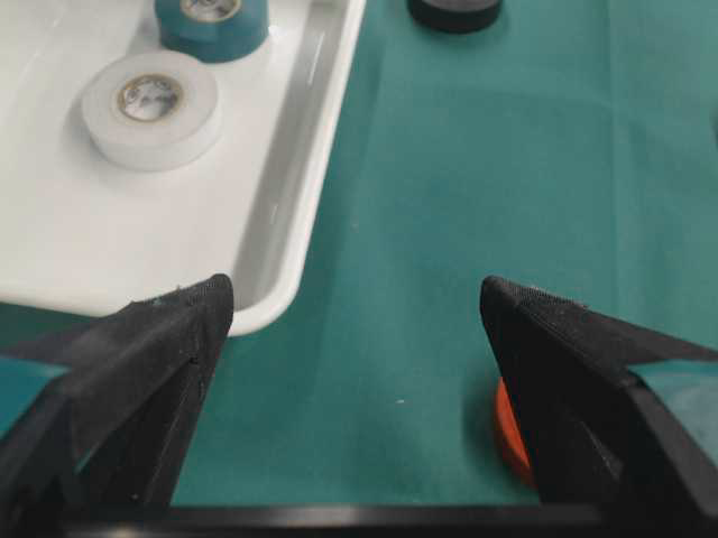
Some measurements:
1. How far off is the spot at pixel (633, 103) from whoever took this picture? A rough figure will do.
about 17 inches
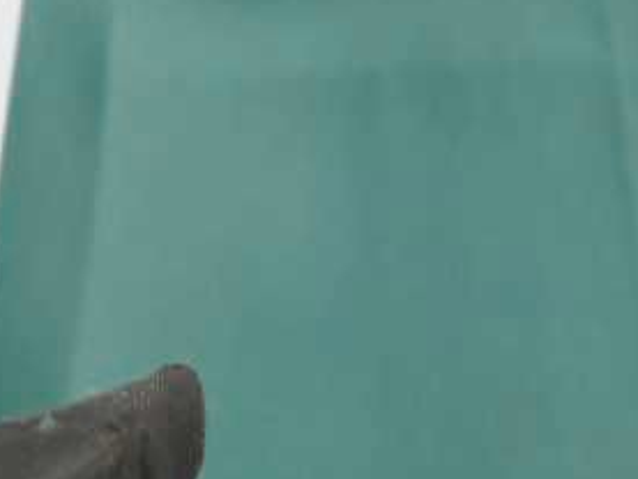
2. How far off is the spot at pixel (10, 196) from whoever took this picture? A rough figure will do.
about 16 inches
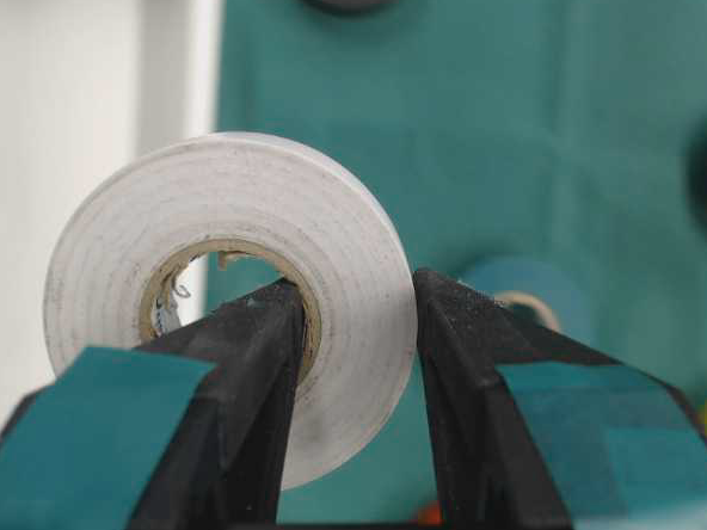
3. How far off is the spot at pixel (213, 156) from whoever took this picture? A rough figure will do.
about 5 inches
